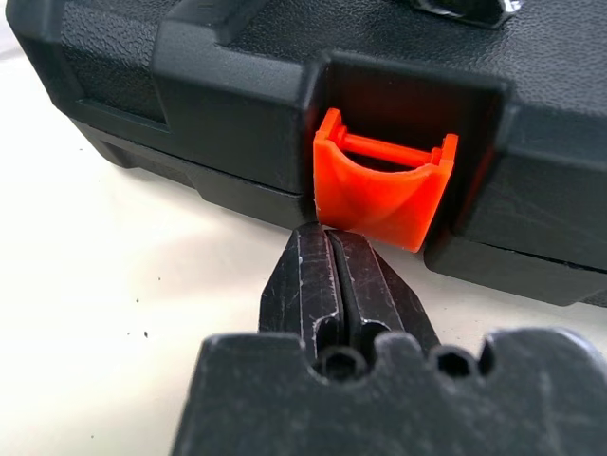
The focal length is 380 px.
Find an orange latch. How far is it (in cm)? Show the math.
Position in the image: (384, 206)
Endpoints: (314, 167), (441, 194)
Span in pixels = √((441 - 314)² + (194 - 167)²) = 130 px
Real span ≈ 2.6 cm
Depth = focal length × real span / span in pixels = 380 × 2.6 / 130 = 7.6 cm
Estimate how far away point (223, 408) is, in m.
0.041
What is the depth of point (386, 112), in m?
0.074
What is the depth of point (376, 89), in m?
0.072
